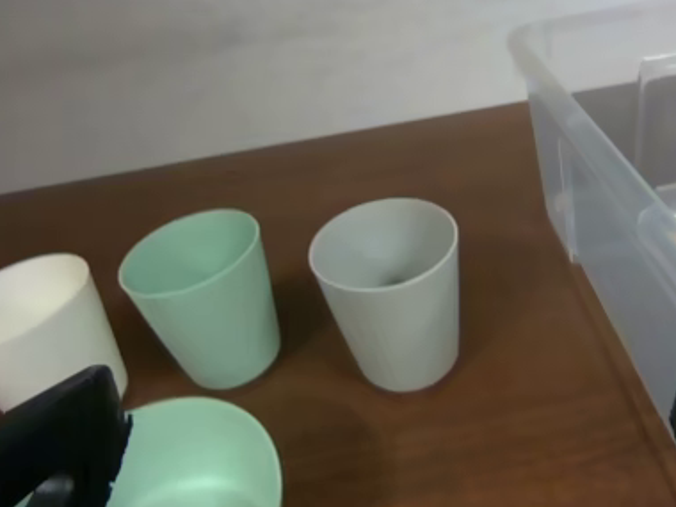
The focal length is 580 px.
If the photo were mistakenly rotated 180 degrees and then flipped left-to-right, which side of centre would the green cup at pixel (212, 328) be on, left or right?
=> left
Which side of the image is free of the green cup, right or left?
=> right
